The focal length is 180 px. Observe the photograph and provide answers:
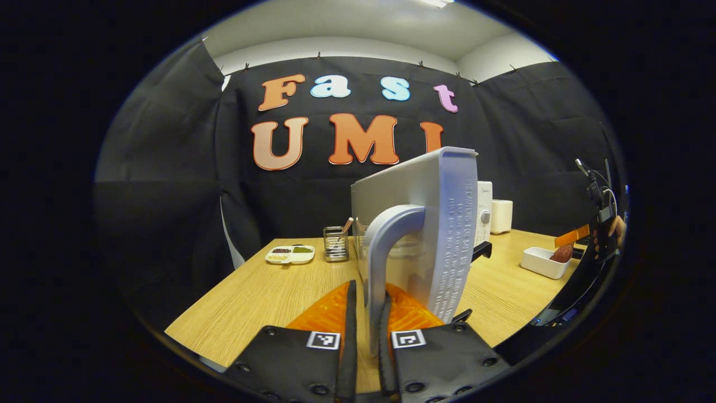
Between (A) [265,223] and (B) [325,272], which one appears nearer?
(B) [325,272]

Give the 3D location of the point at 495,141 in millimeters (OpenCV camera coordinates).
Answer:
(916, -464, 864)

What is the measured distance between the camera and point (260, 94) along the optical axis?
0.776m

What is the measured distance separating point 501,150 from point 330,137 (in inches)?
43.32

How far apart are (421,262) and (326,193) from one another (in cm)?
79.9

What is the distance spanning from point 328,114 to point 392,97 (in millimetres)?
404

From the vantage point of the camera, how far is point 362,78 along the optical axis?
0.853 meters

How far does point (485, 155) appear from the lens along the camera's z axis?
0.866 metres

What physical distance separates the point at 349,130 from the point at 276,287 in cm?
84.1

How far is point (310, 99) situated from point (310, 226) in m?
0.800

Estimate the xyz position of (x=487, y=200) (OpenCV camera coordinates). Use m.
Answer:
(0.396, -0.009, 0.444)

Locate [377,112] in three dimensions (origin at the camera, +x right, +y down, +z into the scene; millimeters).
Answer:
(107, -570, 867)

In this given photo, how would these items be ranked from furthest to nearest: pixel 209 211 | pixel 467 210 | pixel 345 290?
pixel 209 211
pixel 345 290
pixel 467 210

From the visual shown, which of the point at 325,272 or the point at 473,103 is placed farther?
the point at 473,103

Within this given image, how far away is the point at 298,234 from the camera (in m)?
0.897

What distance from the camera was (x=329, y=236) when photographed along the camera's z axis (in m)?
0.565

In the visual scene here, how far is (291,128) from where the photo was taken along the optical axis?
32.32 inches

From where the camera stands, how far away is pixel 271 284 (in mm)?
353

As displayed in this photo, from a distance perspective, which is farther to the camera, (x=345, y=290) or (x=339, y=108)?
(x=339, y=108)

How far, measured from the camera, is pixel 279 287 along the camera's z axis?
341 millimetres

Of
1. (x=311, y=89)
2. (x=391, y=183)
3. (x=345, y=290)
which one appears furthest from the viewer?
(x=311, y=89)

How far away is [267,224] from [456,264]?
3.197ft

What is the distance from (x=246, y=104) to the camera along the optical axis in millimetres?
767
